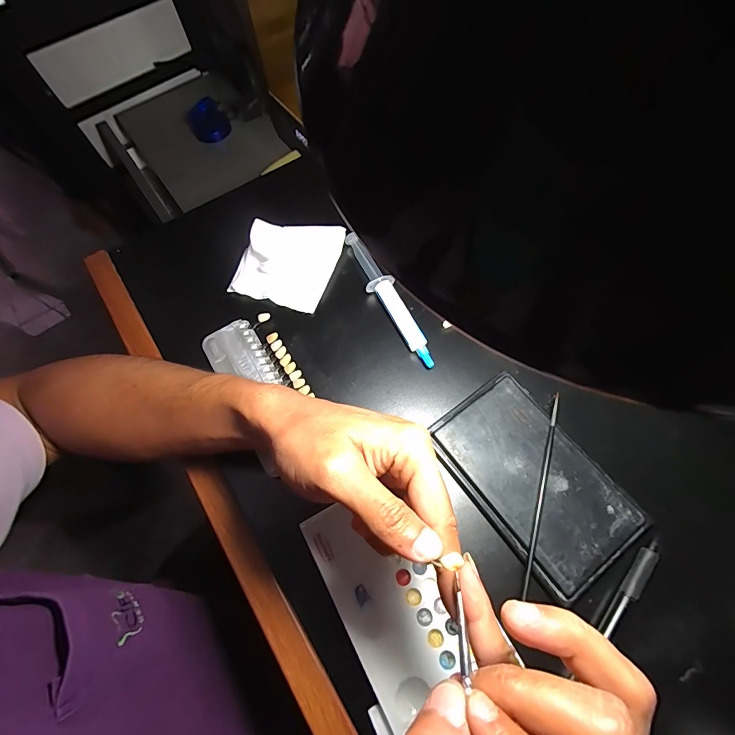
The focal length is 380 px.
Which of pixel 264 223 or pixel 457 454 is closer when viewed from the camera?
pixel 457 454

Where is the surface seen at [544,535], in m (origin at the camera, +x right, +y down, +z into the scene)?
(0.129, 0.122, 0.279)

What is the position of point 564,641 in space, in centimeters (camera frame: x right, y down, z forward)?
(7.1, 9.8, 13.8)

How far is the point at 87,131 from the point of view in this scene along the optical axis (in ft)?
2.774

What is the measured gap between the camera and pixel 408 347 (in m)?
0.352

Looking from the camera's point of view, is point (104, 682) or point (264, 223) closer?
point (104, 682)

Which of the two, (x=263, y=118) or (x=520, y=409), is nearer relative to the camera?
(x=520, y=409)

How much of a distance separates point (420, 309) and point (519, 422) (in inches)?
5.63

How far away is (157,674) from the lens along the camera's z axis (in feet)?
0.951

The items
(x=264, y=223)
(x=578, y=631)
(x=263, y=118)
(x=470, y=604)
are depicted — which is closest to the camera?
(x=578, y=631)

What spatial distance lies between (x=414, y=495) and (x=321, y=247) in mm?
277

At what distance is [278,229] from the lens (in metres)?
0.377

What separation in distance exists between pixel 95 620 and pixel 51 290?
1.681 metres

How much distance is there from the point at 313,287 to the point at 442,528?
0.867 feet

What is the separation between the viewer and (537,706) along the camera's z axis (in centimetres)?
12.9

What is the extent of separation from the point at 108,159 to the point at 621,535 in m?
1.206

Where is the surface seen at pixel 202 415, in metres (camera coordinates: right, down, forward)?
(-0.108, 0.031, 0.251)

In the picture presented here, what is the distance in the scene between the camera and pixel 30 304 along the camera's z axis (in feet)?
5.021

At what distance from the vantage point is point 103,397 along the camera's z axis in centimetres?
27.1

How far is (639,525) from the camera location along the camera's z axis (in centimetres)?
28.3

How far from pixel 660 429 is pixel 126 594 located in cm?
46.8

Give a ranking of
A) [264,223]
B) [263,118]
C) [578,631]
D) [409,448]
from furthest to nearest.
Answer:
[263,118]
[264,223]
[409,448]
[578,631]

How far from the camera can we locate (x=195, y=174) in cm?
92.6
